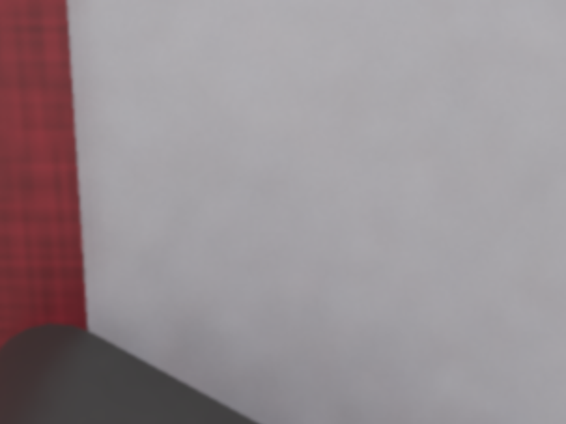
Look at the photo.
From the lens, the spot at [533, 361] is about 21.0 cm away.
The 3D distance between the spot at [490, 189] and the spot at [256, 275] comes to 4.1 cm.
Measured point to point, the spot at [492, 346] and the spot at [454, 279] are 1.4 cm apart.
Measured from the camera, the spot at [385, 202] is 20.1 cm away.
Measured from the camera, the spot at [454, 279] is 20.5 cm away.
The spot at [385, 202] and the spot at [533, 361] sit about 3.9 cm from each other.
